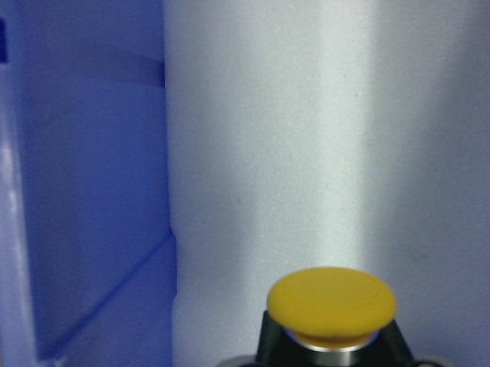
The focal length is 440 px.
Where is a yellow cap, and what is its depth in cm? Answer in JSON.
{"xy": [332, 306], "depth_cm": 13.8}
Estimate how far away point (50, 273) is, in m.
0.114
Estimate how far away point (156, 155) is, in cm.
19.6
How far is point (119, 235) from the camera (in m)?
0.157
